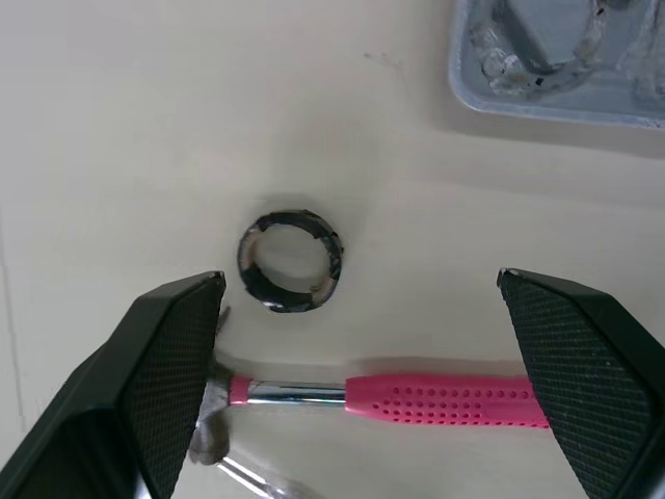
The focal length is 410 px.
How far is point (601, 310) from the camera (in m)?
0.072
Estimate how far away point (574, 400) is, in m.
0.074
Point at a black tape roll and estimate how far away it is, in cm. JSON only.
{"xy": [303, 301], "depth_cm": 18.2}
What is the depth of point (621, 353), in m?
0.063
